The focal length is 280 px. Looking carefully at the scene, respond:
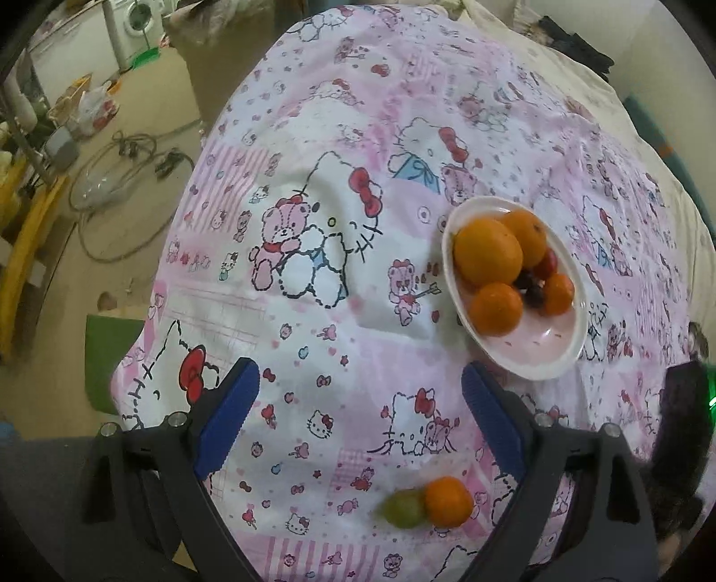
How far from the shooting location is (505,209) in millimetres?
271

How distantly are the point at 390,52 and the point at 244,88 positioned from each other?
24.3 cm

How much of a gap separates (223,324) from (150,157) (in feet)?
3.655

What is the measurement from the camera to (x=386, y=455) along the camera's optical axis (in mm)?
167

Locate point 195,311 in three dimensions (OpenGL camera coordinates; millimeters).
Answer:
(-131, -19, -192)

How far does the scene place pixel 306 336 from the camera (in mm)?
181

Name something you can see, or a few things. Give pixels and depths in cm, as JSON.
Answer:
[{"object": "soft pink-and-white cartoon-print bed cover", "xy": [313, 278], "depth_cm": 19.8}, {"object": "loose small orange mandarin", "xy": [449, 502], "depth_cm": 14.3}, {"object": "dull green round fruit", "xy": [403, 508], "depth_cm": 14.7}]

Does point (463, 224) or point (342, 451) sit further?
point (463, 224)

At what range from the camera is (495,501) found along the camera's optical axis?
0.166m

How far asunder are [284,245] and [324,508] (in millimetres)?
197

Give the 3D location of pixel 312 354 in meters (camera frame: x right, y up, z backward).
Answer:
(-0.031, -0.044, -0.178)

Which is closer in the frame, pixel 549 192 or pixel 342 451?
pixel 342 451

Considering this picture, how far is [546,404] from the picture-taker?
209 millimetres

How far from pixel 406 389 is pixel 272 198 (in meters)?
0.187

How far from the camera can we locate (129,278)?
25.11 inches

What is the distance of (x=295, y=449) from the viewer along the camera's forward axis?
0.154m

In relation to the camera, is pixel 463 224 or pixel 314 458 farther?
pixel 463 224

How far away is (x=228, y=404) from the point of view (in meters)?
0.081
